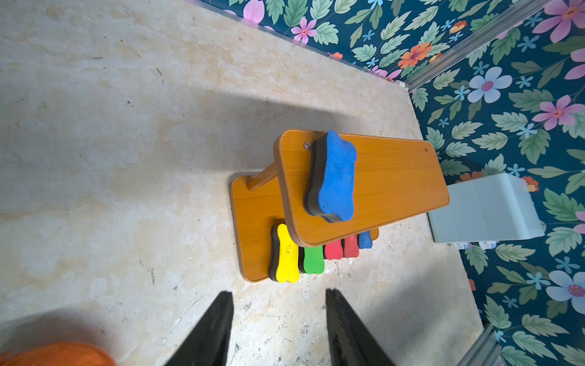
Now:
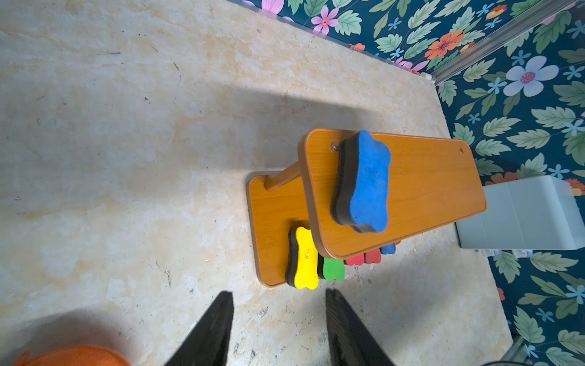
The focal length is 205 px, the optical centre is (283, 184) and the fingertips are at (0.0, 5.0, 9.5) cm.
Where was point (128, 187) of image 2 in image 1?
[110, 187]
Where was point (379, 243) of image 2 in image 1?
[349, 232]
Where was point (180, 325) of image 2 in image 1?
[164, 321]
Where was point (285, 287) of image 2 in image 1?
[268, 282]
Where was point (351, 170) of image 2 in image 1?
[320, 166]
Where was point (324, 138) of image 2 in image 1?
[297, 138]
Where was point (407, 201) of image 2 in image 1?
[375, 195]
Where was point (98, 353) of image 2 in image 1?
[81, 348]
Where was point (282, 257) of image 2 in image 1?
[264, 253]
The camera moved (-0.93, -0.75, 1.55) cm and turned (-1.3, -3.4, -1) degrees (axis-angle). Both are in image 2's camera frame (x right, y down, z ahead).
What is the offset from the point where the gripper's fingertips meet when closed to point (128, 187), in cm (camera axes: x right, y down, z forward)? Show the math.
Same point in image 1: (110, 187)
Lens distortion: small
Corrected for the turn = (110, 187) rotated by (1.3, 3.4, 1) degrees = (130, 180)
Disparity in y = 180 - 187 = -7 px, too small to triangulate
Estimated depth ≈ 22.1 cm
Right of the camera = (x - centre x) × depth / focal length = (128 - 283) × 22.1 / 205 = -16.7 cm
Down from the camera = (y - centre y) × depth / focal length = (187 - 184) × 22.1 / 205 = 0.3 cm
Offset = (right, down, depth) - fingertips = (-16.7, 0.3, 22.1) - (0.0, 5.0, 9.5) = (-16.7, -4.7, 12.6) cm
Between the fingers? no
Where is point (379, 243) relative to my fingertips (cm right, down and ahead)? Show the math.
Same point in image 1: (349, 232)
Lens distortion: small
Corrected for the turn = (349, 232) rotated by (1.3, 3.4, 1) degrees = (361, 229)
Disparity in x = 361 - 379 = -18 px
Pixels from centre = 361 - 283 = 78 px
Depth = (focal length × move right - pixels from centre × move ahead) / disparity = (205 × (-0.93) - 78 × 1.55) / (-18) = (-190.65 - 120.9) / (-18) = -311.55 / (-18) = 17.3 cm
Right of the camera ≈ 8.2 cm
Down from the camera ≈ 4.7 cm
Offset = (right, down, depth) - fingertips = (8.2, 4.7, 17.3) - (0.0, 5.0, 9.5) = (8.2, -0.3, 7.8) cm
Between the fingers? no
